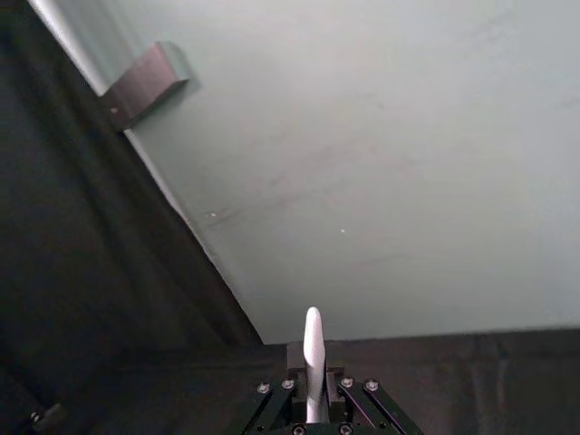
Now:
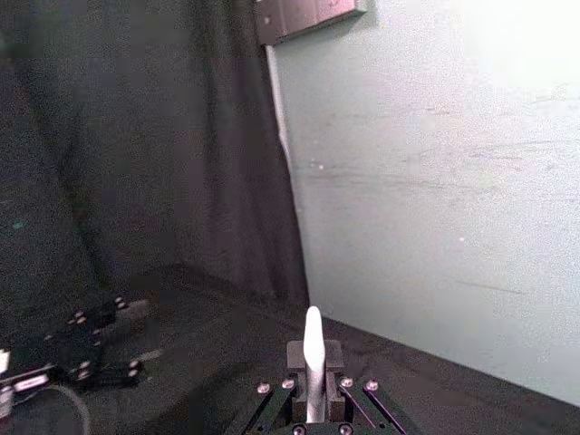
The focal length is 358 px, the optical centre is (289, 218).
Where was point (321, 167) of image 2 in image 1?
[213, 214]
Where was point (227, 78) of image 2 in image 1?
[99, 170]
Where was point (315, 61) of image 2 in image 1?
[169, 129]
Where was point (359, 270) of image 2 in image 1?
[283, 288]
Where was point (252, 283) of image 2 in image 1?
[198, 339]
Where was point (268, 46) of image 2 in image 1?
[126, 130]
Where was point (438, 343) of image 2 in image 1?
[369, 322]
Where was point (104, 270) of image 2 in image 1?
[44, 391]
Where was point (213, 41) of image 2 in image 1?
[73, 144]
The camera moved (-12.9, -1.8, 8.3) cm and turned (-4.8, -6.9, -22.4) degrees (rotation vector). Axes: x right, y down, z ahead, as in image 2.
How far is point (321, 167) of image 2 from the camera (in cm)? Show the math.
In image 1: (213, 214)
Lens distortion: small
With the camera's turn undone = (213, 214) rotated by (4.8, 6.9, 22.4) degrees = (269, 165)
Shift in x = 269 − 321 = -52 px
Pixels from centre = 269 − 289 = -20 px
Depth = (focal length × move right − pixels from centre × move ahead) / shift = (358 × (-12.9) − (-20) × 8.3) / (-52) = (-4618.2 − (-166)) / (-52) = -4452.2 / (-52) = 85.6 cm
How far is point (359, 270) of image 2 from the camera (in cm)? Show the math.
In image 1: (283, 288)
Lens distortion: small
With the camera's turn undone = (283, 288) rotated by (4.8, 6.9, 22.4) degrees = (305, 259)
Shift in x = 305 − 359 = -54 px
Pixels from centre = 305 − 289 = 16 px
Depth = (focal length × move right − pixels from centre × move ahead) / shift = (358 × (-12.9) − 16 × 8.3) / (-54) = (-4618.2 − 132.8) / (-54) = -4751 / (-54) = 88.0 cm
